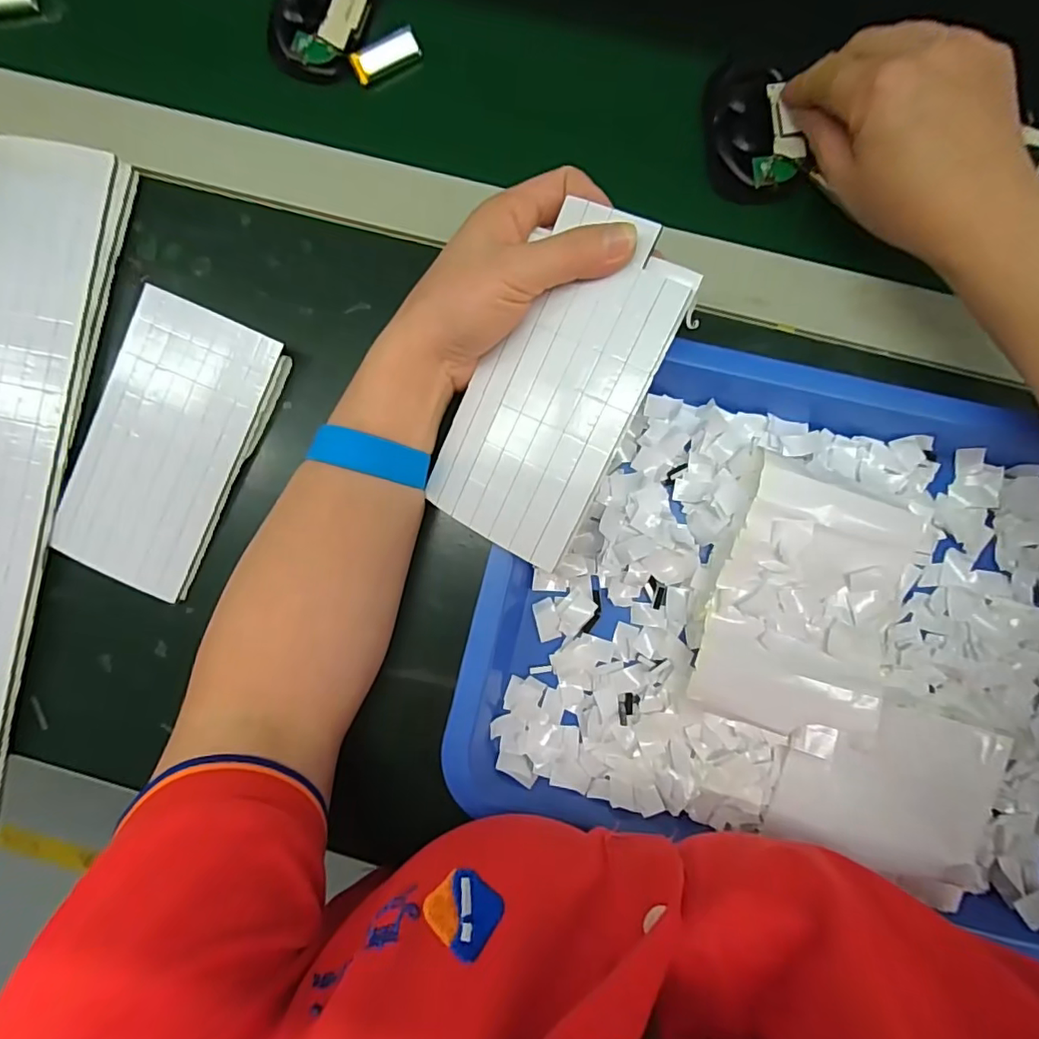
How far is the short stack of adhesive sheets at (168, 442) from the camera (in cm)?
32.4
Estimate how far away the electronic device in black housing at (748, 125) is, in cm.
33.2
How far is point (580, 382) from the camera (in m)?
0.272
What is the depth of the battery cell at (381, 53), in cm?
34.3
